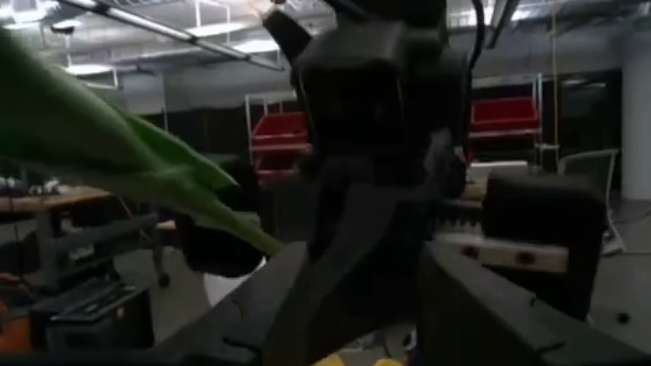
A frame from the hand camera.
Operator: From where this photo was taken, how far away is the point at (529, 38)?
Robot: Close to 4646 mm.
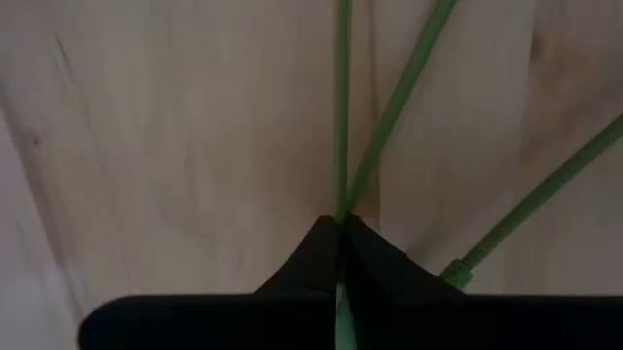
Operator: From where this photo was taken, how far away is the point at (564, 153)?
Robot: Close to 107 mm.
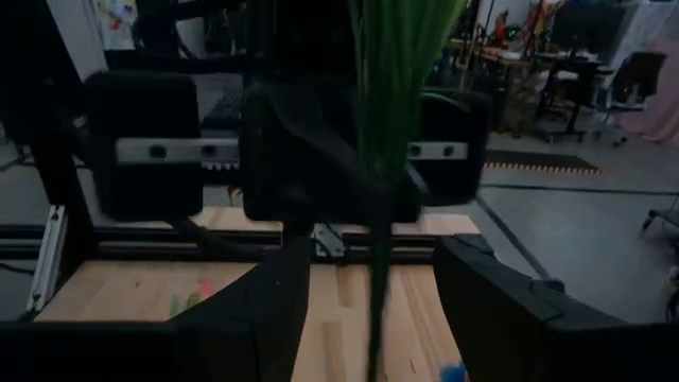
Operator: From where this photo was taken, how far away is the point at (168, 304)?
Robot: Close to 511 mm.
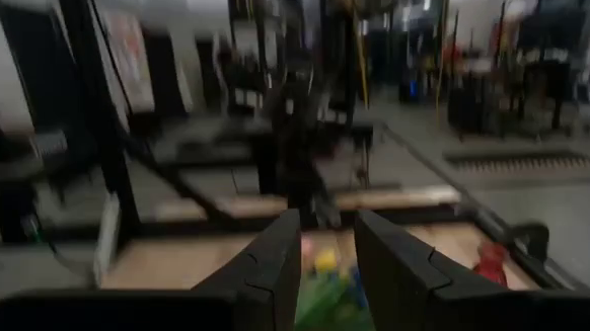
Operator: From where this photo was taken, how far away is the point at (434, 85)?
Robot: Close to 4997 mm.
